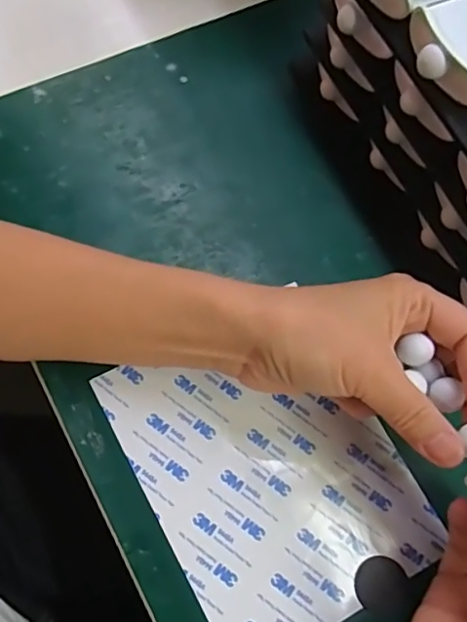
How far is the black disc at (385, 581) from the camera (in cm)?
29.9
